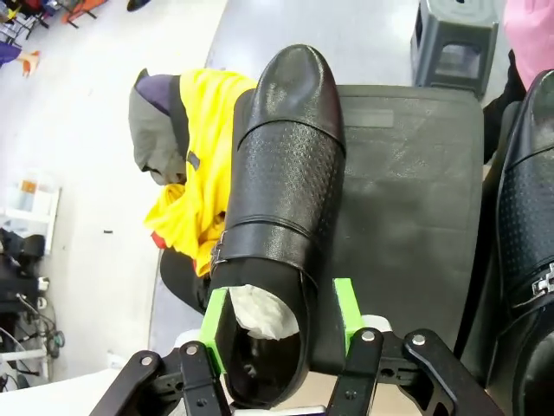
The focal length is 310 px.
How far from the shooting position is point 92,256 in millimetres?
1705

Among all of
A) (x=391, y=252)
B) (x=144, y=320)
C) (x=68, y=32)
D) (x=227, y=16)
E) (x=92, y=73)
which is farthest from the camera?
(x=68, y=32)

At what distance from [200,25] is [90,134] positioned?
1051 millimetres

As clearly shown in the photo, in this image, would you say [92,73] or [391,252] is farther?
[92,73]

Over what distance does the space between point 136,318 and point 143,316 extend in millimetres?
56

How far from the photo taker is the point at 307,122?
205 millimetres

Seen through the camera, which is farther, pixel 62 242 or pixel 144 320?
pixel 62 242

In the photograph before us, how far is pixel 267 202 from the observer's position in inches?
7.52

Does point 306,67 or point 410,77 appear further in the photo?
point 410,77

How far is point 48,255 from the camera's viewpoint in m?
1.885

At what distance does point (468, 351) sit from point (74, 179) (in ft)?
7.639

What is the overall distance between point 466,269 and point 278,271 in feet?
0.525

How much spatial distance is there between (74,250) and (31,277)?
50.5cm

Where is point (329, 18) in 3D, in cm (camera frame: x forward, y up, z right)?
(141.6, 101.6, 26.4)

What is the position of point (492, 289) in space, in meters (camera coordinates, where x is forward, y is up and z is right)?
(0.208, -0.062, 0.172)

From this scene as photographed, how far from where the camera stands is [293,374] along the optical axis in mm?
204

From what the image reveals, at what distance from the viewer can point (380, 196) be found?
0.792 feet

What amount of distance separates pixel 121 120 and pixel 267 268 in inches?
78.31

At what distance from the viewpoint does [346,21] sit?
1.382m

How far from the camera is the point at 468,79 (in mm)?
1019

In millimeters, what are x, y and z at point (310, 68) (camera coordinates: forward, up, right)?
(210, 105, 23)

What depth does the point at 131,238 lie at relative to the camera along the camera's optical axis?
63.39 inches

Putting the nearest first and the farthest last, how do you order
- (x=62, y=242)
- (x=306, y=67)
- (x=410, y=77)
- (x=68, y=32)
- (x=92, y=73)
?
(x=306, y=67)
(x=410, y=77)
(x=62, y=242)
(x=92, y=73)
(x=68, y=32)
